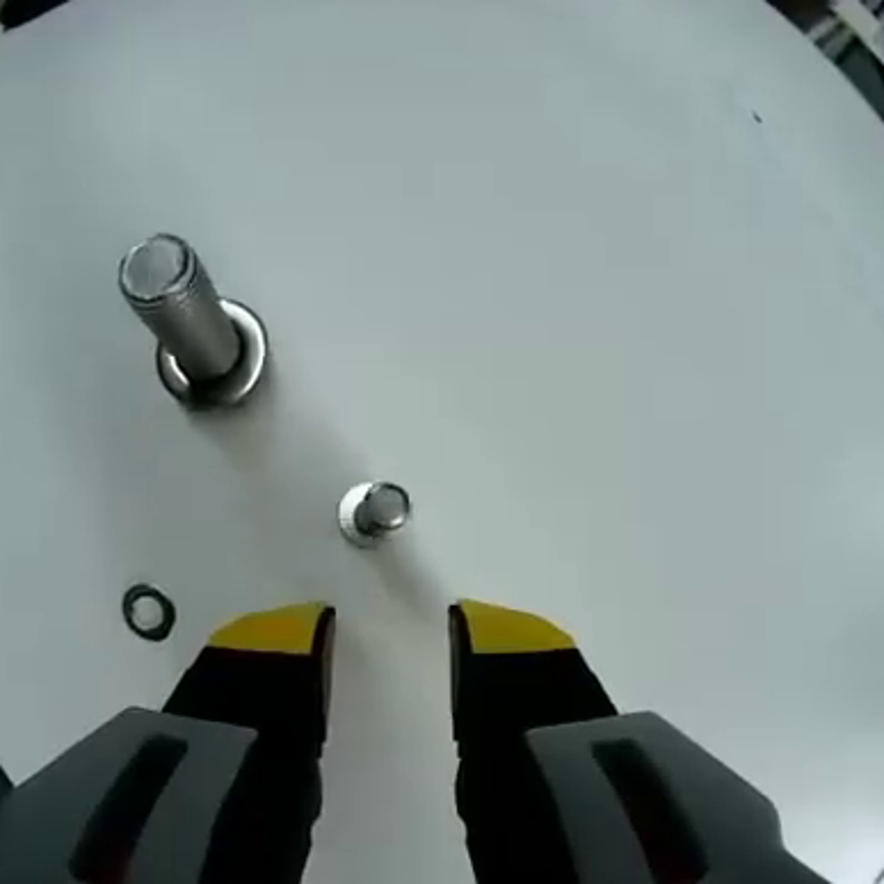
Give your best guess for how wide the small metal stud at 373,512 is. (Unit: cm) Digits only. 2
Give an estimate of the distance between the round white table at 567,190 and the flat dark washer at 147,611. (Unit: cm) Digits only. 23
Which is closer: the small metal stud at 373,512, the taller shiny threaded stud at 190,320? taller shiny threaded stud
Out of the flat dark washer and the round white table, which is closer in? flat dark washer
Tell me the distance between the taller shiny threaded stud at 190,320 and the small metal stud at 373,512. (Unit: cm) Digits only. 8
